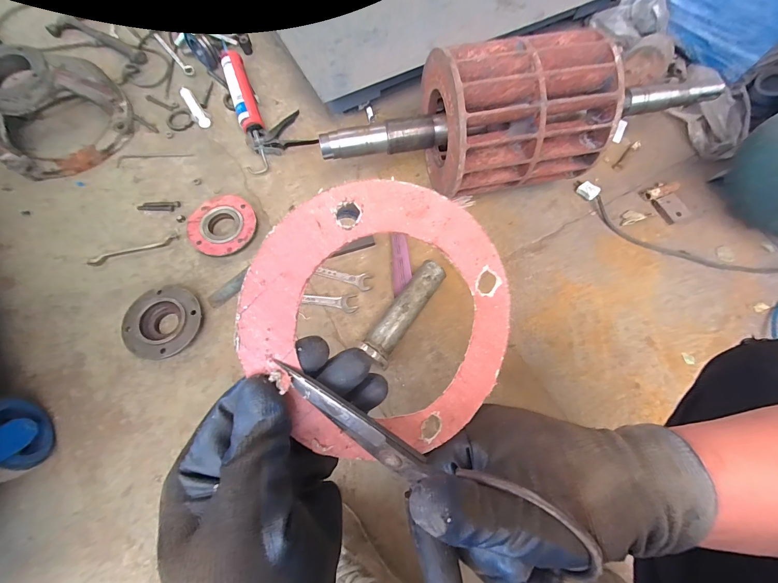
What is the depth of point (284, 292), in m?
0.177
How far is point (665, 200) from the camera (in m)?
0.807
